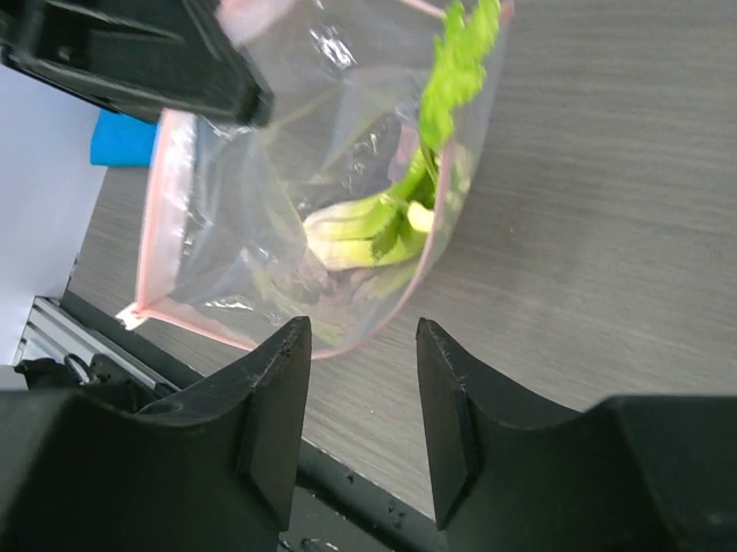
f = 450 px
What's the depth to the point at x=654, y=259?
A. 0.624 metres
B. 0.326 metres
B. 0.326 metres

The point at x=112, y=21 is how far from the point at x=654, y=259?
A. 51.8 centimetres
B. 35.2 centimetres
B. 35.2 centimetres

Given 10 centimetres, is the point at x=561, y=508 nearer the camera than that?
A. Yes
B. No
A. Yes

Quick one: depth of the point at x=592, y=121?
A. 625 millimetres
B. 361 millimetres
B. 361 millimetres

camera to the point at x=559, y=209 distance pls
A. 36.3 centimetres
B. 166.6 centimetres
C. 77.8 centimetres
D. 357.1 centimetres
A. 36.3 centimetres

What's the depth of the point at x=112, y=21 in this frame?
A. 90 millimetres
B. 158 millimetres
B. 158 millimetres

